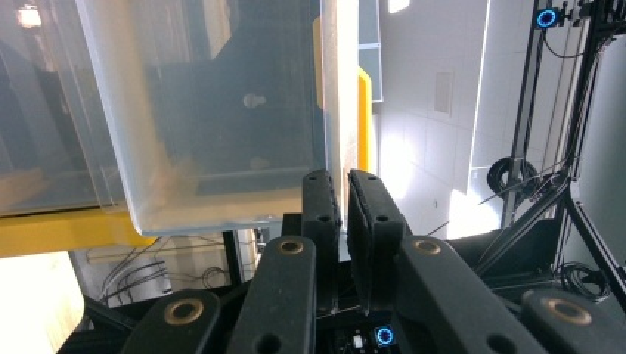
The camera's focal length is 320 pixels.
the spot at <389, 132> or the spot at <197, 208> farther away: The spot at <389, 132>.
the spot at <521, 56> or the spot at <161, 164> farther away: The spot at <521, 56>.
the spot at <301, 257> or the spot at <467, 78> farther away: The spot at <467, 78>.
